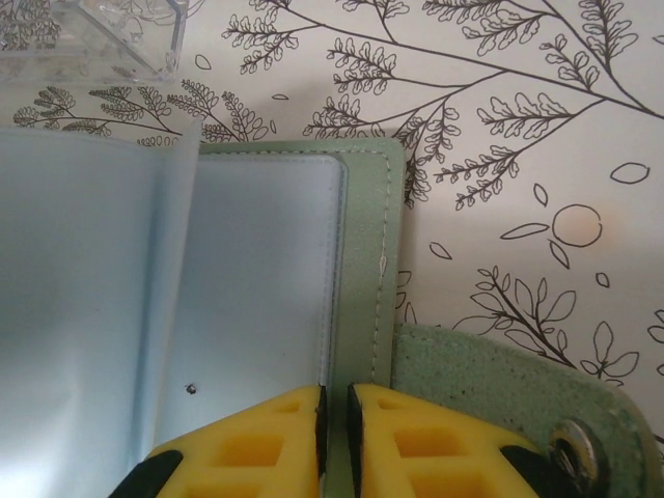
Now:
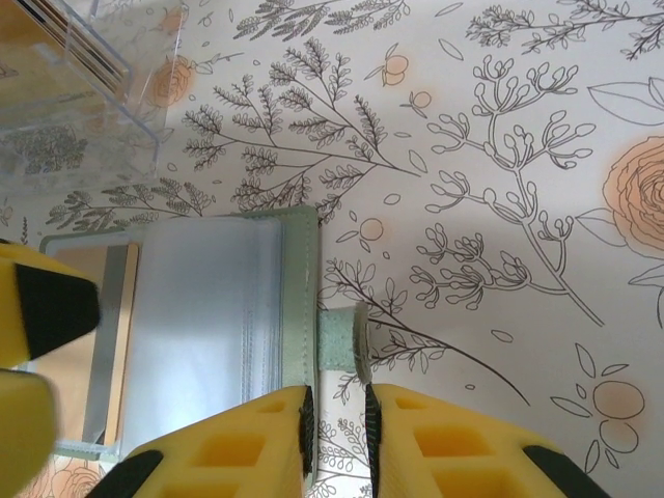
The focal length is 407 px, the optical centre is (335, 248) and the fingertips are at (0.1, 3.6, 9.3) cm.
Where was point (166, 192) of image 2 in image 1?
[192, 105]
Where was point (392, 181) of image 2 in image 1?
[636, 136]
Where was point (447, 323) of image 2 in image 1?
out of view
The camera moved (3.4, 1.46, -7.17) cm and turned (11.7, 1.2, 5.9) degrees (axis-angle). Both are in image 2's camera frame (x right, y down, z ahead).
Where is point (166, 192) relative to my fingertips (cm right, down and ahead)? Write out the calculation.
In image 1: (192, 105)
Lens distortion: small
Corrected for the turn = (192, 105) rotated by (-11.7, -1.2, -5.9) degrees = (180, 207)
Shift in y = 207 - 192 = 15 px
Pixels from centre = 207 - 248 = -41 px
Depth = (focal length * move down - pixels from centre * move ahead) / shift = (407 * 1.46 - (-41) * (-7.17)) / 15 = (594.22 - 293.97) / 15 = 300.25 / 15 = 20.0 cm
Right of the camera = (x - centre x) * depth / focal length = (166 - 335) * 20.0 / 407 = -8.3 cm
Down from the camera = (y - centre y) * depth / focal length = (192 - 248) * 20.0 / 407 = -2.8 cm
Offset = (right, down, depth) - fingertips = (-8.3, -2.8, 20.0) - (0.1, 3.6, 9.3) = (-8.4, -6.4, 10.7) cm
Between the fingers? no
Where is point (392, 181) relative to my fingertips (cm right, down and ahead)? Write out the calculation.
In image 1: (636, 136)
Lens distortion: small
Corrected for the turn = (636, 136) rotated by (-11.7, -1.2, -5.9) degrees = (603, 195)
Shift in x = 603 - 392 = 211 px
Pixels from centre = 603 - 335 = 268 px
Depth = (focal length * move right - pixels from centre * move ahead) / shift = (407 * 3.4 - 268 * (-7.17)) / 211 = (1383.8 - (-1921.56)) / 211 = 3305.36 / 211 = 15.7 cm
Right of the camera = (x - centre x) * depth / focal length = (392 - 335) * 15.7 / 407 = 2.2 cm
Down from the camera = (y - centre y) * depth / focal length = (181 - 248) * 15.7 / 407 = -2.6 cm
Offset = (right, down, depth) - fingertips = (2.2, -2.6, 15.7) - (0.1, 3.6, 9.3) = (2.1, -6.2, 6.4) cm
Between the fingers? no
